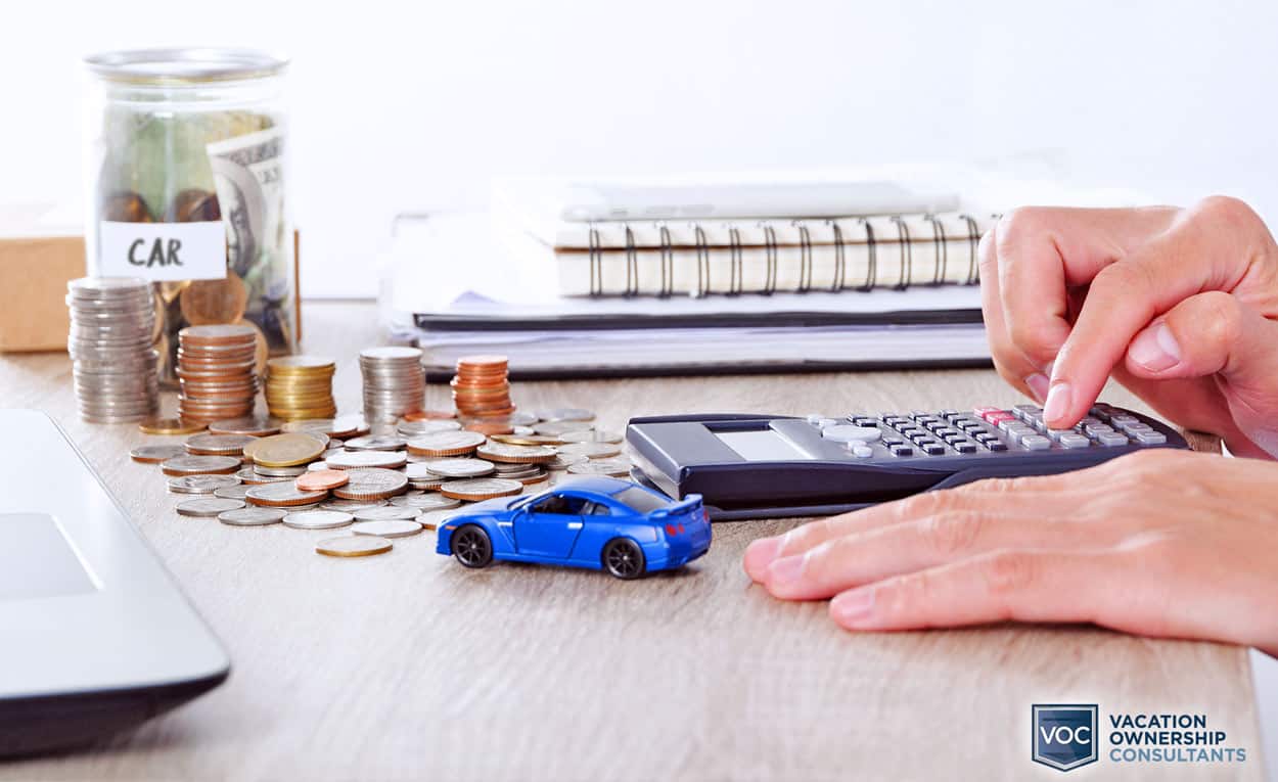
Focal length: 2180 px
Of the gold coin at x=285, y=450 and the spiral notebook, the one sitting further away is the spiral notebook.
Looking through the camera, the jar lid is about 76 centimeters away.
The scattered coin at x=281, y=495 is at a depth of 62 centimeters.
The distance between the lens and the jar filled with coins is 73 centimeters.
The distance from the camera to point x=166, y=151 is 73 centimeters.
